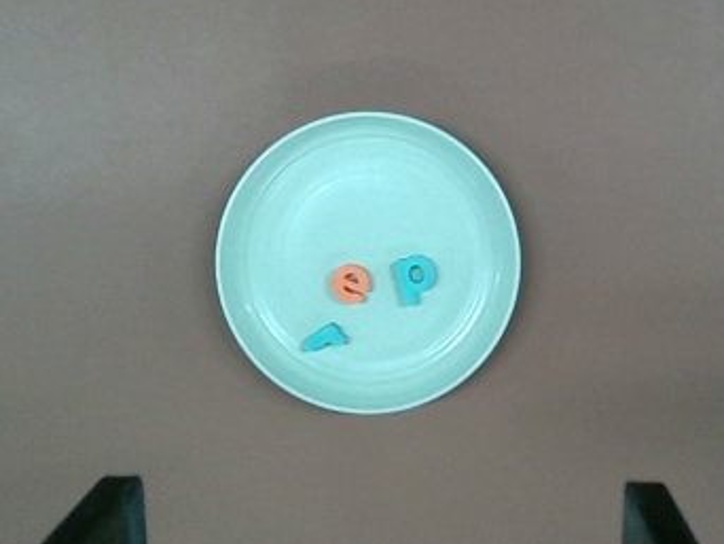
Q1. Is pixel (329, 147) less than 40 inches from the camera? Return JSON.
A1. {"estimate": true}

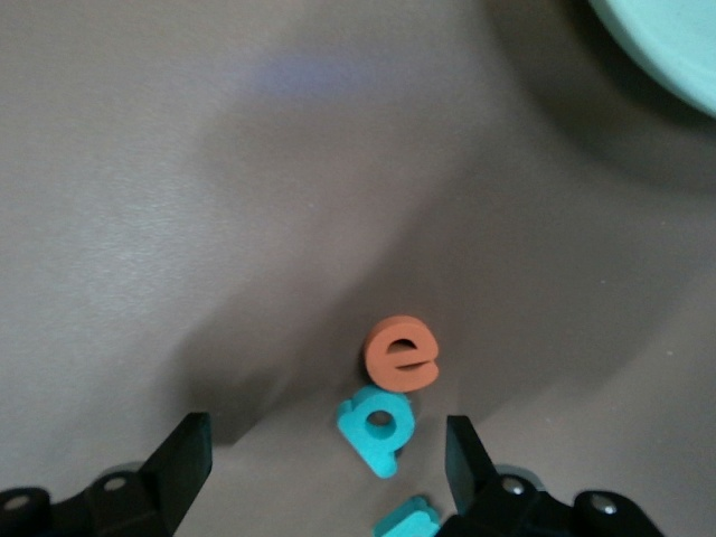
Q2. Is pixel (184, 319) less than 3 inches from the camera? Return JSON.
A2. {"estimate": false}

